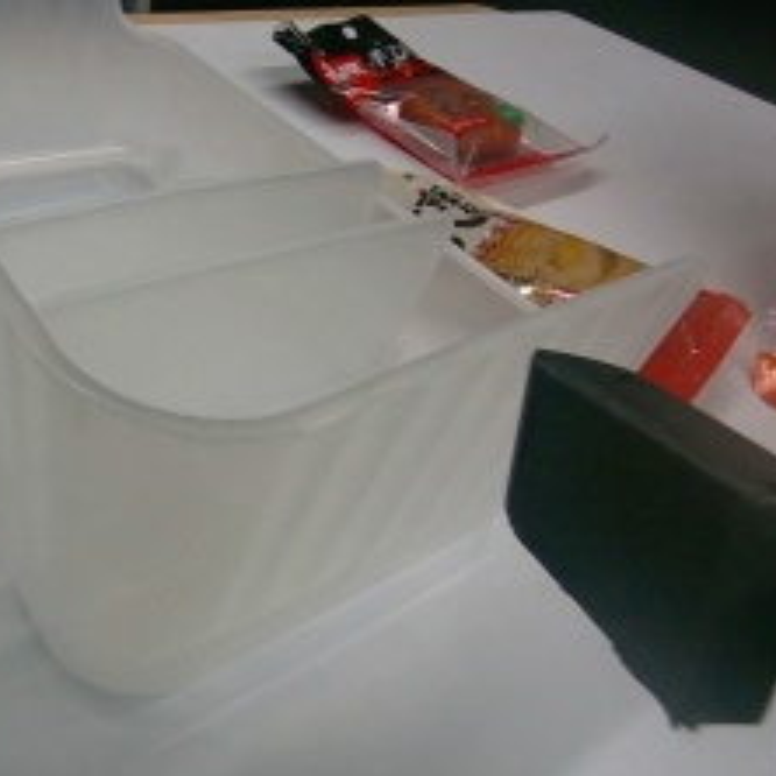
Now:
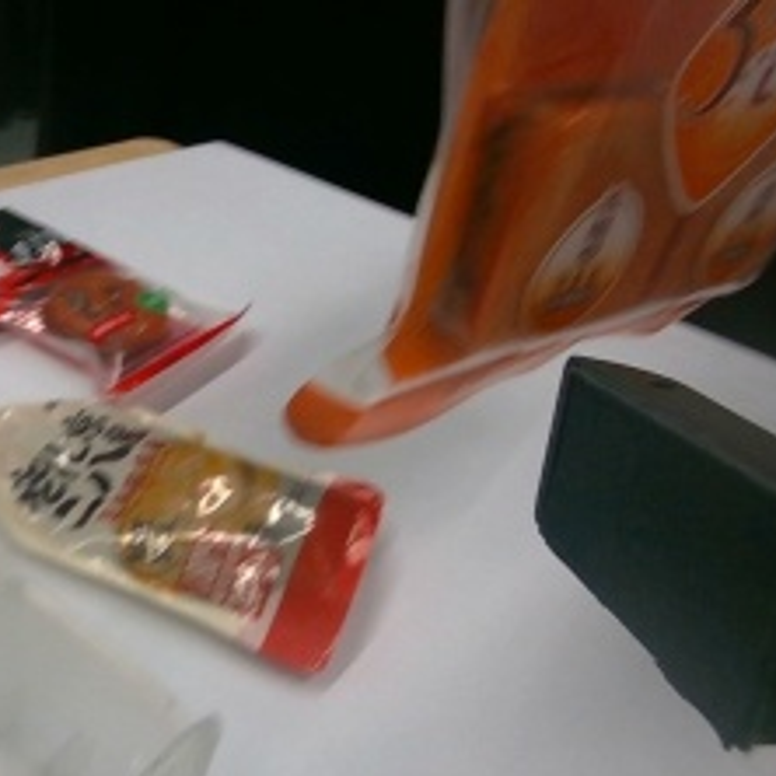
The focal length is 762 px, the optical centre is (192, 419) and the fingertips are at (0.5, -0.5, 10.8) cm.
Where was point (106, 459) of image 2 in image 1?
[462, 225]
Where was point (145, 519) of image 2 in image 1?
[502, 271]
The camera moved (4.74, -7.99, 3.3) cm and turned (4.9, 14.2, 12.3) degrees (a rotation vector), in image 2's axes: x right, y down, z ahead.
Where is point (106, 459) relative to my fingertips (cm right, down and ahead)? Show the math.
Same point in image 1: (462, 225)
Lens distortion: small
Without the rotation = (462, 225) rotated by (-4.9, -14.2, -12.3) degrees = (224, 271)
Shift in y = 271 − 459 = -188 px
Pixels from centre = 271 − 419 = -148 px
Depth = (focal length × move down − pixels from centre × move ahead) ÷ shift = (762 × (-7.99) − (-148) × 3.3) ÷ (-188) = (-6088.38 − (-488.4)) ÷ (-188) = -5599.98 ÷ (-188) = 29.8 cm
Right of the camera = (x − centre x) × depth ÷ focal length = (106 − 192) × 29.8 ÷ 762 = -3.4 cm
Down from the camera = (y − centre y) × depth ÷ focal length = (459 − 419) × 29.8 ÷ 762 = 1.6 cm
Offset = (right, down, depth) − fingertips = (-3.4, 1.6, 29.8) − (0.5, -0.5, 10.8) = (-3.9, 2.1, 19.0) cm
Between the fingers? no
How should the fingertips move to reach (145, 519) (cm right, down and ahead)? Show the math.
Same point in image 1: (502, 271)
Lens distortion: small
Without the rotation = (502, 271) rotated by (-4.9, -14.2, -12.3) degrees = (268, 306)
Shift in y = 306 − 519 = -213 px
Pixels from centre = 306 − 419 = -113 px
Depth = (focal length × move down − pixels from centre × move ahead) ÷ shift = (762 × (-7.99) − (-113) × 3.3) ÷ (-213) = (-6088.38 − (-372.9)) ÷ (-213) = -5715.48 ÷ (-213) = 26.8 cm
Right of the camera = (x − centre x) × depth ÷ focal length = (145 − 192) × 26.8 ÷ 762 = -1.7 cm
Down from the camera = (y − centre y) × depth ÷ focal length = (519 − 419) × 26.8 ÷ 762 = 3.5 cm
Offset = (right, down, depth) − fingertips = (-1.7, 3.5, 26.8) − (0.5, -0.5, 10.8) = (-2.2, 4.0, 16.0) cm
Between the fingers? no
